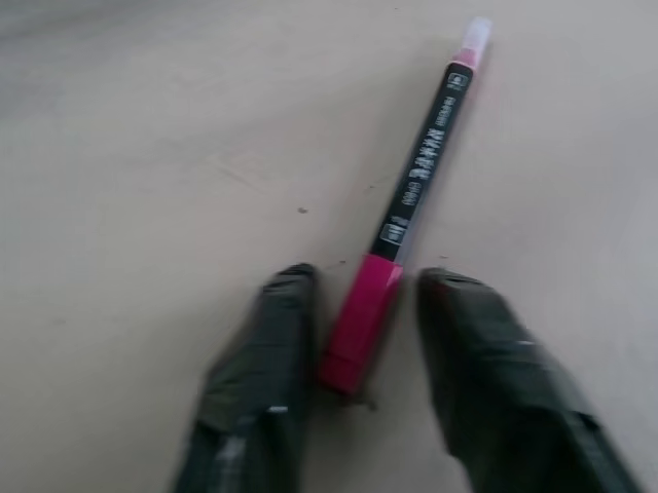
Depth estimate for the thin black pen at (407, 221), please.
98 mm
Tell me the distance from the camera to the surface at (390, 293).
93 mm
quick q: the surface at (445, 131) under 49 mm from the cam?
no
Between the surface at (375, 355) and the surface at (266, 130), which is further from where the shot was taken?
the surface at (266, 130)
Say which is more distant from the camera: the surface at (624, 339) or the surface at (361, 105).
the surface at (361, 105)
